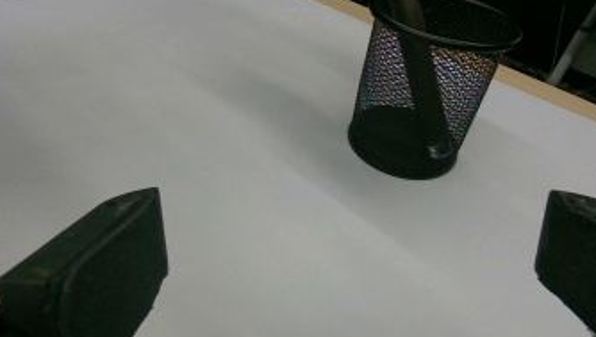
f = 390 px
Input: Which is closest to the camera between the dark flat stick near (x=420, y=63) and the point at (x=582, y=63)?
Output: Going with the dark flat stick near (x=420, y=63).
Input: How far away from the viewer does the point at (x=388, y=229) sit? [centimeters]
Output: Roughly 22.9 cm from the viewpoint.
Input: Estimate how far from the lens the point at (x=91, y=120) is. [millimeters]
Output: 279 mm, roughly.
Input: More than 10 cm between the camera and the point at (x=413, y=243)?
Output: yes
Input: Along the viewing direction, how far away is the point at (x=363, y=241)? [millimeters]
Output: I'd estimate 220 mm.
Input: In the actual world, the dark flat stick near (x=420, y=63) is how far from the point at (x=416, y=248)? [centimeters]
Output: Around 10.4 cm.
